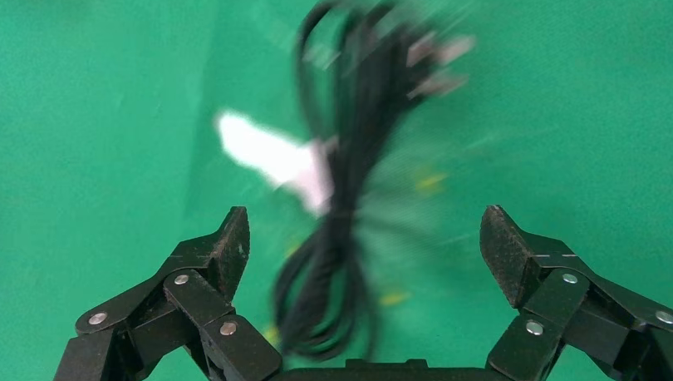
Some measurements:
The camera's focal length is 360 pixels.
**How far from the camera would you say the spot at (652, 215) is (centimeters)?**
Around 16 cm.

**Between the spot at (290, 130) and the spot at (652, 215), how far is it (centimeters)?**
Around 18 cm.

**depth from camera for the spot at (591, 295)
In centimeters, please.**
10 cm.

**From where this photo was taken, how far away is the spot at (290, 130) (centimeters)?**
Somewhere near 21 cm.

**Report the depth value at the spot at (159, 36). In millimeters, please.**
Roughly 228 mm.

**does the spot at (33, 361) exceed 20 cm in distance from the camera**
yes

